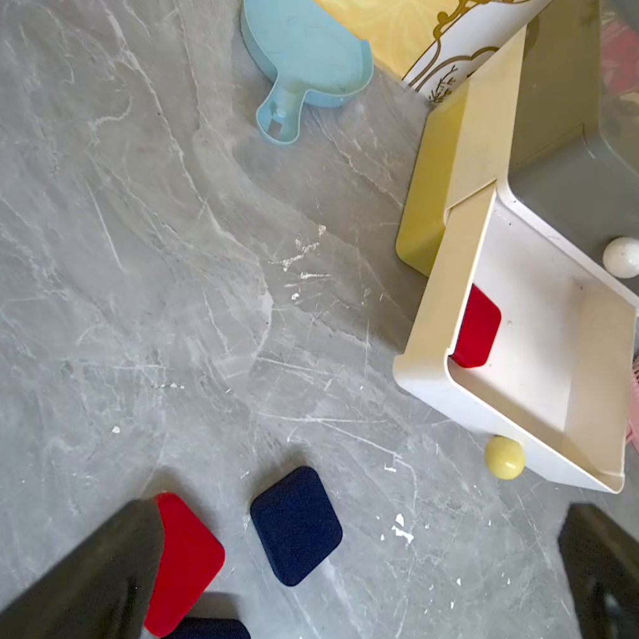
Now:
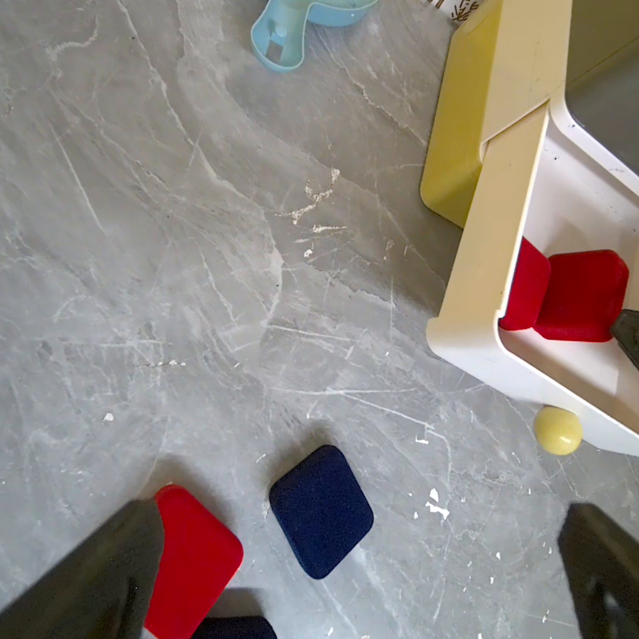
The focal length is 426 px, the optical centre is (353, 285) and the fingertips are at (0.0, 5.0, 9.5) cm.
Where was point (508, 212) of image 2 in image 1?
[460, 269]
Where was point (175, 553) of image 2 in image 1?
[166, 552]
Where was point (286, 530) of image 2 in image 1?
[264, 541]
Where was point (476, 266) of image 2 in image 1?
[434, 311]
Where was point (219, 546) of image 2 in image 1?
[204, 548]
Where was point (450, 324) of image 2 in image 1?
[410, 359]
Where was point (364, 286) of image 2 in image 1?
[343, 327]
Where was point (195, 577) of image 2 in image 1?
[182, 575]
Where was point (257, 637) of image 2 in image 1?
[232, 634]
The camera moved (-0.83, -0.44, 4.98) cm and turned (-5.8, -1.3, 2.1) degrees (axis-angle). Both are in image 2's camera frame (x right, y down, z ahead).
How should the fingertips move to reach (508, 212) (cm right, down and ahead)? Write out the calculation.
In image 1: (460, 269)
Lens distortion: small
Corrected for the turn = (460, 269) rotated by (5.8, 1.3, -2.1) degrees = (470, 221)
Disparity in x = 470 − 508 = -38 px
Pixels from centre = 470 − 353 = 117 px
Depth = (focal length × move right − pixels from centre × move ahead) / disparity = (426 × (-0.83) − 117 × 4.98) / (-38) = (-353.58 − 582.66) / (-38) = -936.24 / (-38) = 24.6 cm
Right of the camera ≈ 8.9 cm
Down from the camera ≈ -4.0 cm
Offset = (right, down, depth) − fingertips = (8.9, -4.0, 24.6) − (0.0, 5.0, 9.5) = (8.9, -9.0, 15.1) cm
Between the fingers? no
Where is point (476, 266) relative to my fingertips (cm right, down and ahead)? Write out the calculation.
In image 1: (434, 311)
Lens distortion: small
Corrected for the turn = (434, 311) rotated by (5.8, 1.3, -2.1) degrees = (444, 265)
Disparity in x = 444 − 476 = -32 px
Pixels from centre = 444 − 353 = 91 px
Depth = (focal length × move right − pixels from centre × move ahead) / disparity = (426 × (-0.83) − 91 × 4.98) / (-32) = (-353.58 − 453.18) / (-32) = -806.76 / (-32) = 25.2 cm
Right of the camera = (x − centre x) × depth / focal length = (476 − 353) × 25.2 / 426 = 7.3 cm
Down from the camera = (y − centre y) × depth / focal length = (266 − 285) × 25.2 / 426 = -1.1 cm
Offset = (right, down, depth) − fingertips = (7.3, -1.1, 25.2) − (0.0, 5.0, 9.5) = (7.3, -6.1, 15.7) cm
Between the fingers? no
